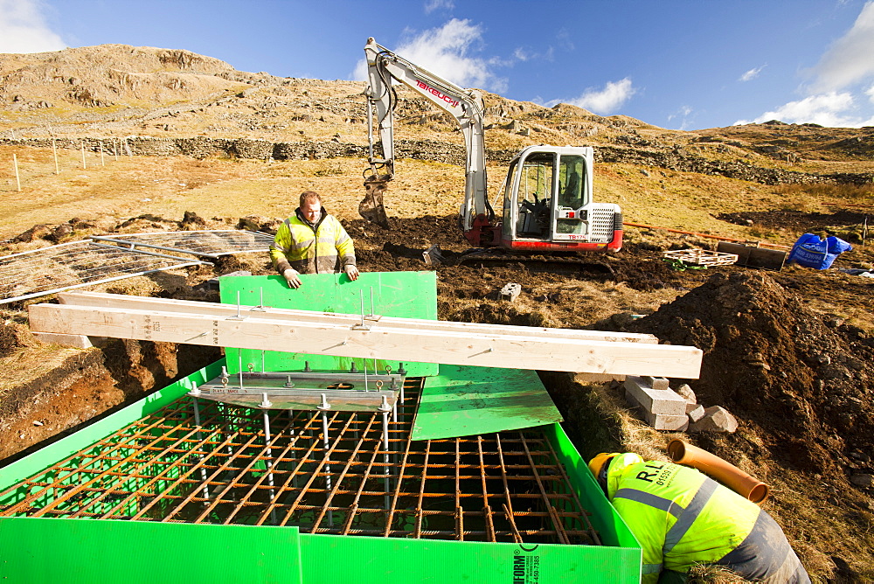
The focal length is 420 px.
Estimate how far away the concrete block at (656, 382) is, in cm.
404.7
